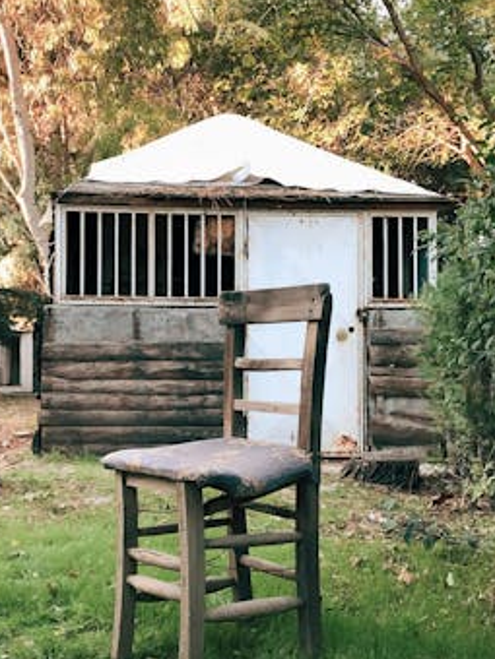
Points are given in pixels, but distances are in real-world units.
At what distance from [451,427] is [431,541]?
2.49 metres

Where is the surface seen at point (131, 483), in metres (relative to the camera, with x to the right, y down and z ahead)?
(-0.46, 0.61, 3.73)

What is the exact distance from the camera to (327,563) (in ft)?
17.4

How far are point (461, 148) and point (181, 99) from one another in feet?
20.8

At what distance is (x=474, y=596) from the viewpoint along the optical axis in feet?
15.5

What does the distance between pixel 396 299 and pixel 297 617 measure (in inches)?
324

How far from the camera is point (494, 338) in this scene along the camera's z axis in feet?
18.8

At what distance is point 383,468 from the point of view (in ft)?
31.6

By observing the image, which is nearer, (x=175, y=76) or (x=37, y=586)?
(x=37, y=586)

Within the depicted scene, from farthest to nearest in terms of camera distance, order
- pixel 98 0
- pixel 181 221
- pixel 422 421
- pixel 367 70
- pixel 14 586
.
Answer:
pixel 367 70, pixel 98 0, pixel 181 221, pixel 422 421, pixel 14 586

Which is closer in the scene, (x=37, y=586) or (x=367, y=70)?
(x=37, y=586)

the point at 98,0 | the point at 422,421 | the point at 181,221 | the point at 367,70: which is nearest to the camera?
the point at 422,421

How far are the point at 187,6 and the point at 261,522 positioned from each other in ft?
27.4

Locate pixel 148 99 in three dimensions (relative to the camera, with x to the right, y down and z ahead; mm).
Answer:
(-1967, -4553, 18964)

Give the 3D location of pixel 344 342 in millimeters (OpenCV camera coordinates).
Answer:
(1153, 152, 11464)

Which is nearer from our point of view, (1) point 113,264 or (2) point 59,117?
(1) point 113,264

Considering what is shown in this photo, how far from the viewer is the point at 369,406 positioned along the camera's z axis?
1003cm

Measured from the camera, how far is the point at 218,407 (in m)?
11.0

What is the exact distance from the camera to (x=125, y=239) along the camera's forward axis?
11.4m

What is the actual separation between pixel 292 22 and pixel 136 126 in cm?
365

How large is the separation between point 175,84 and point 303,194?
10169 mm

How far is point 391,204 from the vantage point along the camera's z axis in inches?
456

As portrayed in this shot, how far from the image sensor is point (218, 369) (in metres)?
11.0
